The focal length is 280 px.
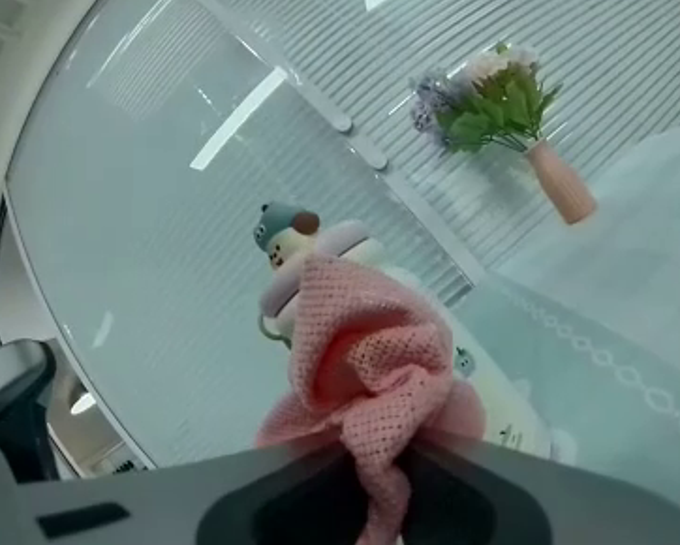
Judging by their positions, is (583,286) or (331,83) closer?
(583,286)

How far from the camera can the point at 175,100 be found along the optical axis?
602 mm

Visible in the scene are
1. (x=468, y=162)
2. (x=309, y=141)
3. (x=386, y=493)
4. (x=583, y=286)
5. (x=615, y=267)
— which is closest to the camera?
(x=386, y=493)

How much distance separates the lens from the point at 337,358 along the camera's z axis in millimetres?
98

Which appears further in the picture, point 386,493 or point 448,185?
point 448,185

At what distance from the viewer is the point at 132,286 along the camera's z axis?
2.281 ft

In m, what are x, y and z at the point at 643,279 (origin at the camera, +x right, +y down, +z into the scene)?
(0.228, 0.002, 0.144)

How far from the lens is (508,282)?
367 millimetres

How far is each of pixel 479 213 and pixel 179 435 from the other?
0.978 m

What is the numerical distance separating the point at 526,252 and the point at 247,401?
68.4 centimetres

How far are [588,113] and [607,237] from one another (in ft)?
1.182

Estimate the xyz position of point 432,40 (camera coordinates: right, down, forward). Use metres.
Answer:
(0.165, -0.455, 0.447)

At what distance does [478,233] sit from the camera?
47.3 cm

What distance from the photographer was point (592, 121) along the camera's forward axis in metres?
0.382

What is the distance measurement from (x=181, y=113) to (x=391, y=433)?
78.4cm

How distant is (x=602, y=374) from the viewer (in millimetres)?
122

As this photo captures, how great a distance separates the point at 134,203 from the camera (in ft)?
2.176

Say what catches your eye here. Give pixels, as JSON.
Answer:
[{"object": "cloth", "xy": [363, 361]}, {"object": "container", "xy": [288, 241]}]
